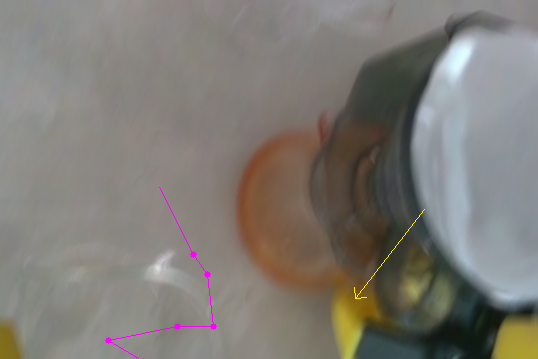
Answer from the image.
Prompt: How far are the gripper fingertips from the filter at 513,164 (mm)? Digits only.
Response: 145

